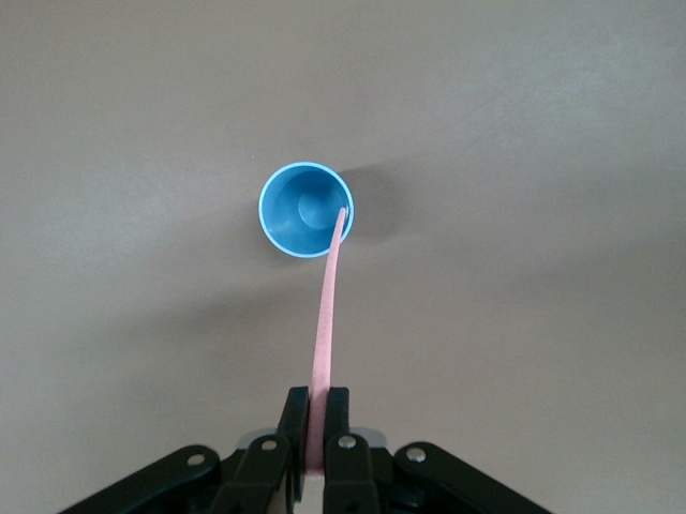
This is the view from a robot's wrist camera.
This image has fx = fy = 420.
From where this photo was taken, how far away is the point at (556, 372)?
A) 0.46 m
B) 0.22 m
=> A
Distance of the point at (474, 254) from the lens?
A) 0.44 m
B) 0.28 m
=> A
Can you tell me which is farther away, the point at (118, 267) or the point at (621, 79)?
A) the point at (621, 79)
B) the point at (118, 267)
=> B
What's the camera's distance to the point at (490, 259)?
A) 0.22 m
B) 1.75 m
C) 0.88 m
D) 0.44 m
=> D
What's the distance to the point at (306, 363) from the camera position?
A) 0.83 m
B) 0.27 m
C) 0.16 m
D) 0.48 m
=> D
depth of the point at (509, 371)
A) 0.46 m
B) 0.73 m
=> A
